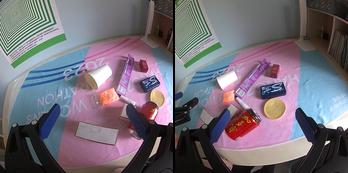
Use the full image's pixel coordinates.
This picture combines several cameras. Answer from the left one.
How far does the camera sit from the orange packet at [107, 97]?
267 millimeters

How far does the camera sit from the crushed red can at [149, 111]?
167 millimeters

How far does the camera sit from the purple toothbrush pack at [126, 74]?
304 millimeters

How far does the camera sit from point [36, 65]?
506 millimeters

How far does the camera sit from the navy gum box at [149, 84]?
249 millimeters

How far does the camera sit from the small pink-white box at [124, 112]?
209 millimeters

